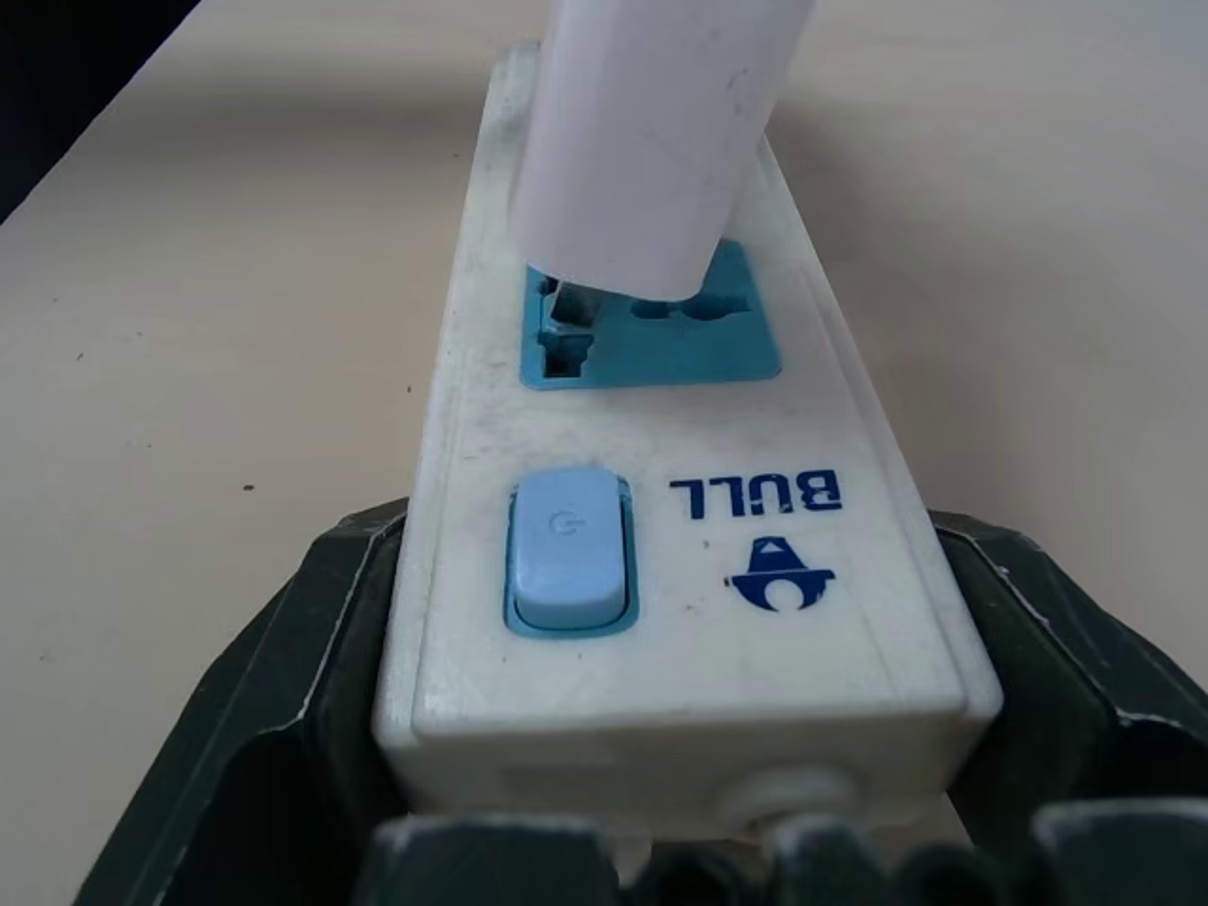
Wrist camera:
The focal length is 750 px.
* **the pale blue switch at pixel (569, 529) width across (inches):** 0.4
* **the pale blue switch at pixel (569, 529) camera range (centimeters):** 7.1
